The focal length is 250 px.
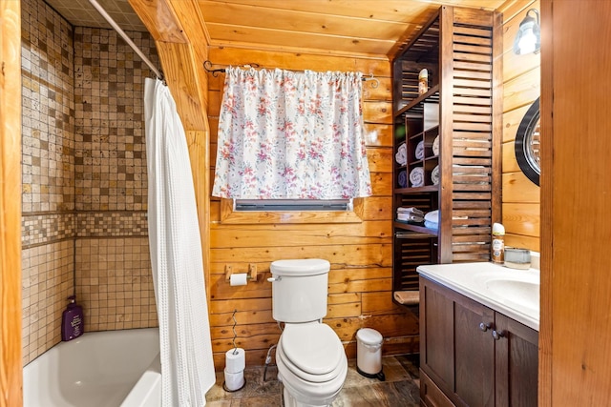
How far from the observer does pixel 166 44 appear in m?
1.31

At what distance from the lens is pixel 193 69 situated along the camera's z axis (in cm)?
140

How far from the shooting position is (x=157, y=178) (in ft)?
3.69

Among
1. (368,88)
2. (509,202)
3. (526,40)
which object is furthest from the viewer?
(368,88)

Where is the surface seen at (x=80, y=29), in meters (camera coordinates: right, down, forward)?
(-1.44, -1.12, 1.60)

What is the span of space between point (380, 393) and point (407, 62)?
2.40 metres

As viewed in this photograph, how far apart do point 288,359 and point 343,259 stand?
831 millimetres

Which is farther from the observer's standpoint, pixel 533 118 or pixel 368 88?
pixel 368 88

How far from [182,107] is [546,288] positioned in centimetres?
180

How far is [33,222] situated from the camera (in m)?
1.33

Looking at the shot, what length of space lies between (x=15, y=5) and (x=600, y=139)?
3.38 ft

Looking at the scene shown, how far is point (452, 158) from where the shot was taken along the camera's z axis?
1.45m

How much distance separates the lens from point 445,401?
1208 mm

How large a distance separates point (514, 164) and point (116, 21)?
2.60m

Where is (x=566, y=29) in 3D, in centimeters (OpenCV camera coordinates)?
(45, -30, 43)

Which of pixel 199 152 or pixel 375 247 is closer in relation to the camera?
pixel 199 152

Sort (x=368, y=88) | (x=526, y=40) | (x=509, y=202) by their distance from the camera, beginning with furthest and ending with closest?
(x=368, y=88), (x=509, y=202), (x=526, y=40)

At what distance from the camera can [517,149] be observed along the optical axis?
4.63 ft

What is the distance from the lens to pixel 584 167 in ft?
1.33

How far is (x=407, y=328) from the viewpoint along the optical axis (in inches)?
79.9

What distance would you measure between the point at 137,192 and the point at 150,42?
1018 mm

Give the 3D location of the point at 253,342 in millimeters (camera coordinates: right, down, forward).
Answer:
(-389, 1043, 1864)
